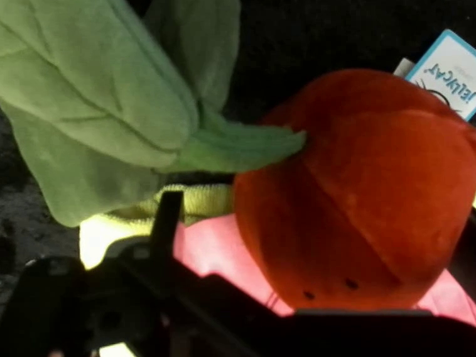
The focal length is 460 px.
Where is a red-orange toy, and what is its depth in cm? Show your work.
Location: (365, 185)
Endpoints: (282, 161), (456, 245)
Apparent size = √((456 − 282)² + (245 − 161)²) = 193 px
Actual size ≈ 4.9 cm
Distance = focal length × actual size / apparent size = 460 × 4.9 / 193 = 11.7 cm
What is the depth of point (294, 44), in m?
0.183
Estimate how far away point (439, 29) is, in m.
0.174
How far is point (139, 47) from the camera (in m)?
0.101
